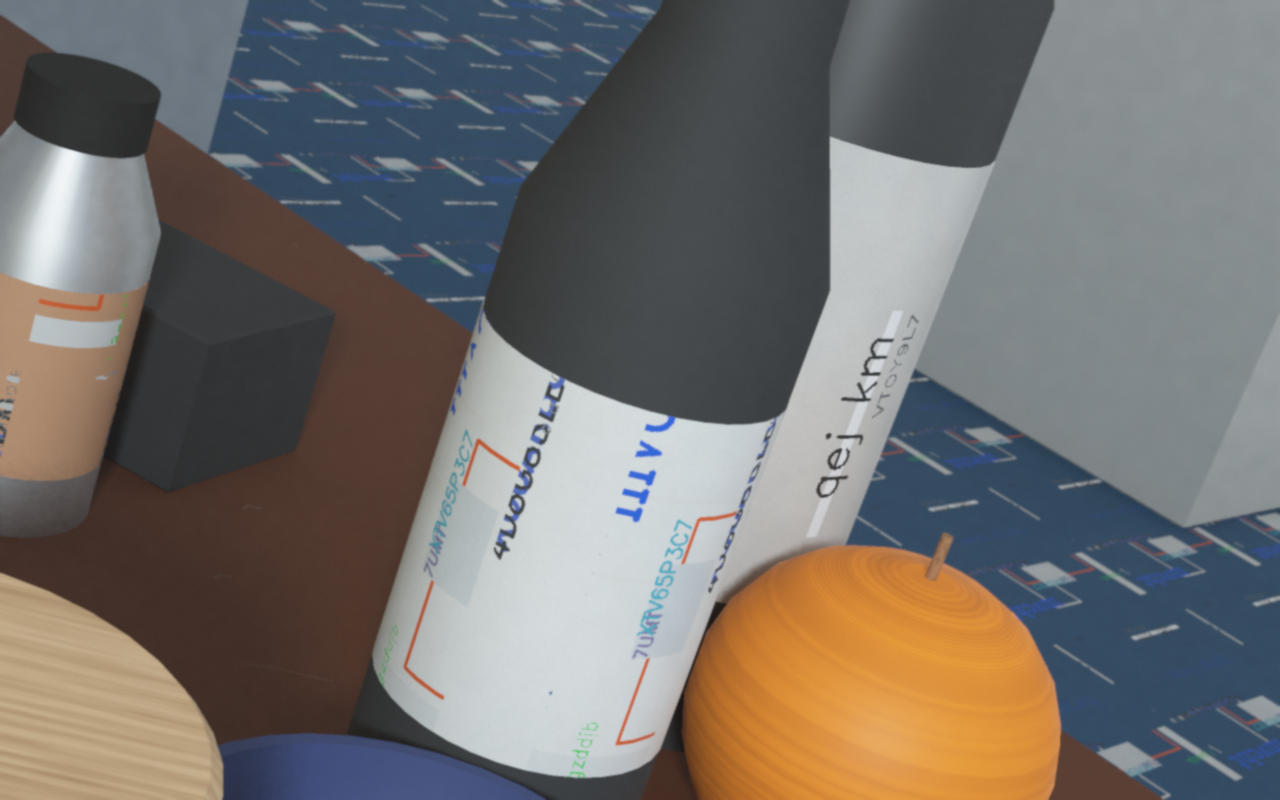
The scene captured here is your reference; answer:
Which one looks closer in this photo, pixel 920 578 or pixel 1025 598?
pixel 920 578

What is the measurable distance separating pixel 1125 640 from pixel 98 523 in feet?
8.157

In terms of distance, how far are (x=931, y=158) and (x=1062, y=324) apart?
3043 millimetres

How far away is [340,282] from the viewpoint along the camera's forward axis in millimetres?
762

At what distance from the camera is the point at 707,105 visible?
0.399 meters

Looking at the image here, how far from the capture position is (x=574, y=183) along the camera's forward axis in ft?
1.334

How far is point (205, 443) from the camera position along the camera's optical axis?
585mm

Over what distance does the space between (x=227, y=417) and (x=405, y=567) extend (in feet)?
0.528

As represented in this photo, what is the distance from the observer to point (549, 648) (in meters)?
0.423

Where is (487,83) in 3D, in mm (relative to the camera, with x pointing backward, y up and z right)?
(-4480, 610, -294)

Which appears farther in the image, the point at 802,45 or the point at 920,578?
the point at 920,578

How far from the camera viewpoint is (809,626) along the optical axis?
0.473m

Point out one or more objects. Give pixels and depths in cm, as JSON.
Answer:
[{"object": "bottle", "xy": [69, 279], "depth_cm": 51.3}]

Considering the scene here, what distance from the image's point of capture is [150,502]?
1.882 feet

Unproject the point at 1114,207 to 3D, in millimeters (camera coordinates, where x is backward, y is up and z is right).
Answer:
(-3415, 283, 697)

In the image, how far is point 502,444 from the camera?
0.417 m

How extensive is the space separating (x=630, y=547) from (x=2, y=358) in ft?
0.578

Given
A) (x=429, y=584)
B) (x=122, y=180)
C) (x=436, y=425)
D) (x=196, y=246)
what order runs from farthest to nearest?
(x=436, y=425)
(x=196, y=246)
(x=122, y=180)
(x=429, y=584)
